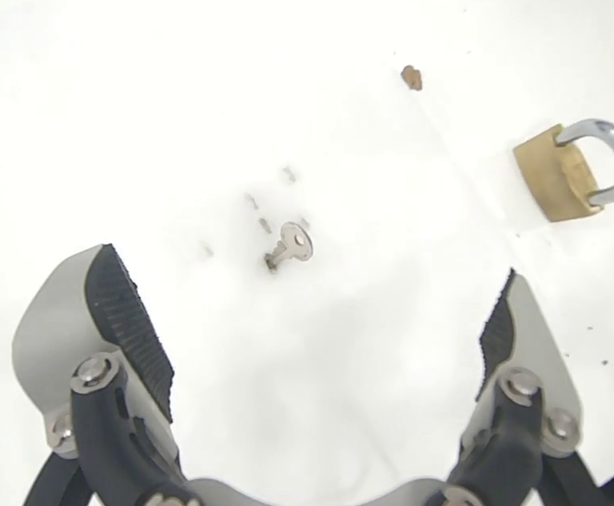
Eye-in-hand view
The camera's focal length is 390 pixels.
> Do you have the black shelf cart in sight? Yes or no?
No
> Locate the brass padlock and estimate the distance from the camera (cm). (Use "unknown" if it's out of view.)
(576,172), 16.4 centimeters
